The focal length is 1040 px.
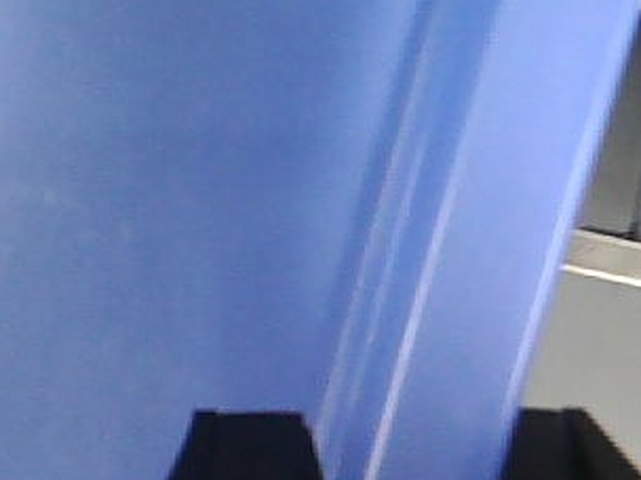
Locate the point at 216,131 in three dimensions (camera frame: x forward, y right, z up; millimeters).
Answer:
(162, -16, 17)

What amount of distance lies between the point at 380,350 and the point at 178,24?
2.85 inches

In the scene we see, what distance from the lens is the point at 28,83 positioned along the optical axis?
0.539 feet

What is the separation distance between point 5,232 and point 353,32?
0.202 feet

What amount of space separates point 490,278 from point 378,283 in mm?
34

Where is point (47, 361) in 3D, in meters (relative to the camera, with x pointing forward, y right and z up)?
(0.165, -0.042, -0.019)

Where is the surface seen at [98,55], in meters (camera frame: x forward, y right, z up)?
(0.164, -0.035, 0.029)

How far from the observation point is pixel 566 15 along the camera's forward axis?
4.21 inches

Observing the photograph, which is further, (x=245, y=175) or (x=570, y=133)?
(x=245, y=175)

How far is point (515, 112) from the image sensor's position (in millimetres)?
108

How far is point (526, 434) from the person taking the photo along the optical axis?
0.354 feet

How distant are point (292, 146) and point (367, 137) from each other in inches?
0.47

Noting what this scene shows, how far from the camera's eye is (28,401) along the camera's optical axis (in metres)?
0.165

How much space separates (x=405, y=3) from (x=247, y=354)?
59 mm

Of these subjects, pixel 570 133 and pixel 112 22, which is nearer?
pixel 570 133

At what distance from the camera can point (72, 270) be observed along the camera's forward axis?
0.535 feet

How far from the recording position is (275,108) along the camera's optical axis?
161mm

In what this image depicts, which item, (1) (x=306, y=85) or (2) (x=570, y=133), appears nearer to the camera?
(2) (x=570, y=133)

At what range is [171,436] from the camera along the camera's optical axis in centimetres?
16.3

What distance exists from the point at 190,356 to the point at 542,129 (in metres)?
0.076

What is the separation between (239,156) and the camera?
161 millimetres
